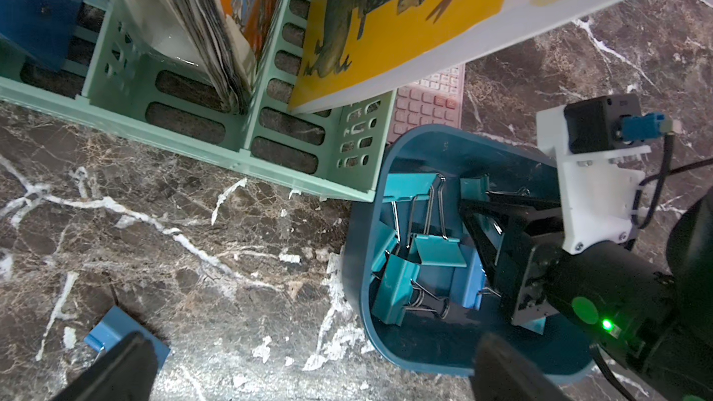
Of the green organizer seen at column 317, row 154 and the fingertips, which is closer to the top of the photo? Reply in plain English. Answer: The green organizer seen at column 317, row 154 is closer to the top edge than the fingertips.
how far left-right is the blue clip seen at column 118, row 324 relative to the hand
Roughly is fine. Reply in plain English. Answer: Around 5 inches left.
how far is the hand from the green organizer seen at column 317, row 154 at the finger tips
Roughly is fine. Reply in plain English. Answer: Around 8 inches to the green organizer seen at column 317, row 154.
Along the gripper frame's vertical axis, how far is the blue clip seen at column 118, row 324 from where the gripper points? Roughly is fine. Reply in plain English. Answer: The gripper's vertical error to the blue clip seen at column 118, row 324, expressed in its own frame, is 4 inches down.
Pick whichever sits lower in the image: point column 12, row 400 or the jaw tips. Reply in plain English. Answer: In the image, point column 12, row 400 appears lower than the jaw tips.
